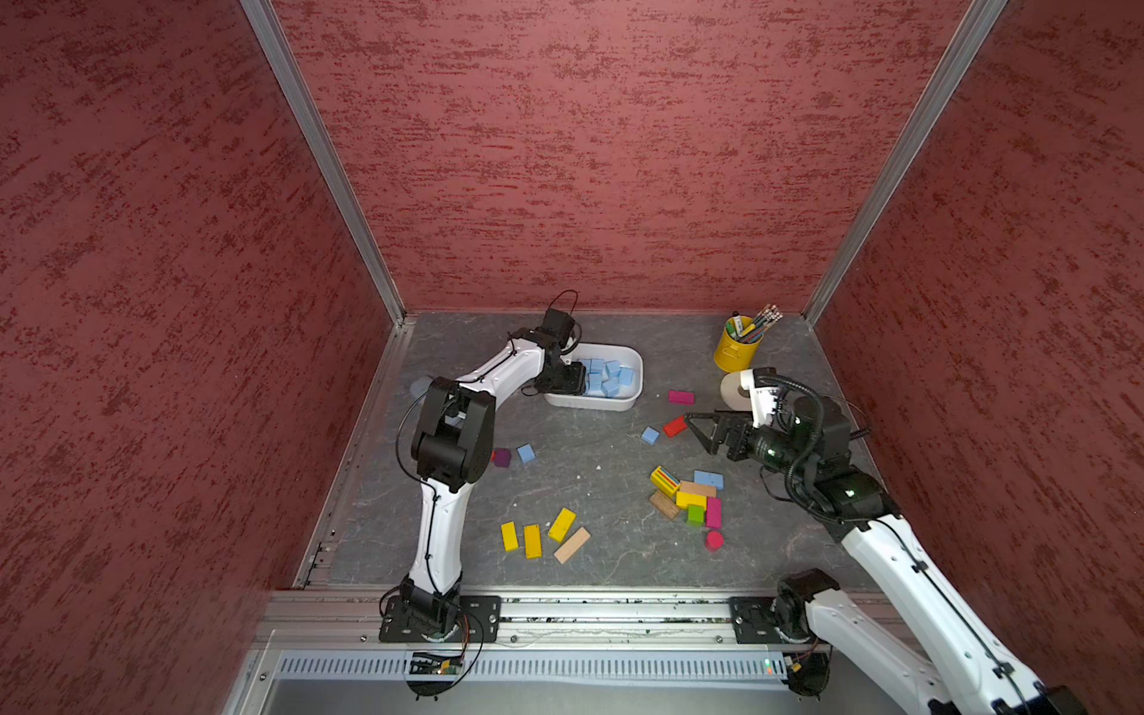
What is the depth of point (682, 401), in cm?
103.2
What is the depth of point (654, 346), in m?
1.178
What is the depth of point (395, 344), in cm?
121.0
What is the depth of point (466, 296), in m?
1.226
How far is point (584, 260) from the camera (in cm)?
111.0
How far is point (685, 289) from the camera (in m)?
1.191
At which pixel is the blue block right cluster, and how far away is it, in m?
(701, 478), 0.923 m
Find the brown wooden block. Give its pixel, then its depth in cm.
(661, 500), 88.4 cm
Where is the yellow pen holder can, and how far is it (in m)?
(740, 339), 1.050 m
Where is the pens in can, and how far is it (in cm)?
(746, 330), 102.6 cm
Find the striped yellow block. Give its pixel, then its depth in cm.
(661, 476), 90.2 cm
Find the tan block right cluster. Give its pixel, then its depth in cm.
(697, 490), 90.3 cm
